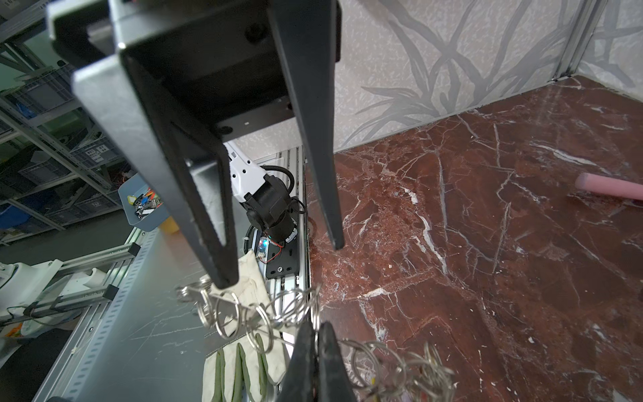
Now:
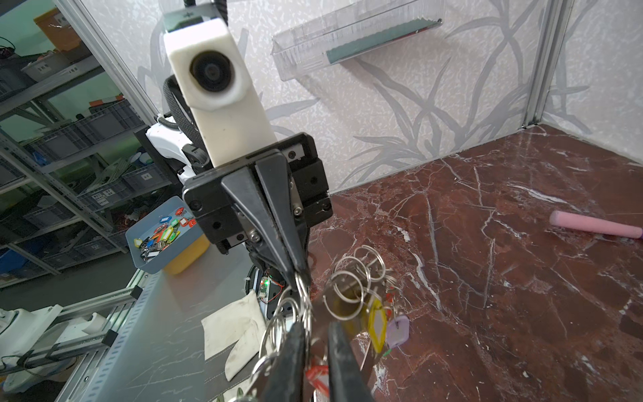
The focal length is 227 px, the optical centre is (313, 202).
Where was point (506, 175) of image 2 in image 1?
[530, 133]
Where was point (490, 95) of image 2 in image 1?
[522, 39]
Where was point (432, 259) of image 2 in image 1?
[440, 222]
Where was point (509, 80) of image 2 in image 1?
[548, 18]
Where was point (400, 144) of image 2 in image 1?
[412, 97]
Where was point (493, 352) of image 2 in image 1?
[498, 317]
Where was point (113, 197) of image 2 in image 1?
[107, 154]
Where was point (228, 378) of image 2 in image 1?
[227, 333]
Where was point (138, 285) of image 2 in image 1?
[135, 243]
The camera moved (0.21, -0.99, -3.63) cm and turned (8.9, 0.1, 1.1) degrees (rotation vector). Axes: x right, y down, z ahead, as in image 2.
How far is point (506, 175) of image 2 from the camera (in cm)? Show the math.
Match in image 1: (530, 133)
Lens distortion: small
Corrected for the turn = (530, 133) rotated by (-8.9, -0.1, -1.1) degrees = (521, 166)
Disparity in x = 521 - 506 = 15 px
Pixels from centre = 521 - 313 = 208 px
Depth = (focal length * move right - pixels from centre * move ahead) / disparity = (227 * 0.21 - 208 * (-3.63)) / 15 = (47.67 - (-755.04)) / 15 = 802.71 / 15 = 53.5 cm
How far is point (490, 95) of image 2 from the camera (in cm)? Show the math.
Match in image 1: (522, 39)
Lens distortion: small, but non-square pixels can throw off triangulation
Depth: about 64.9 cm
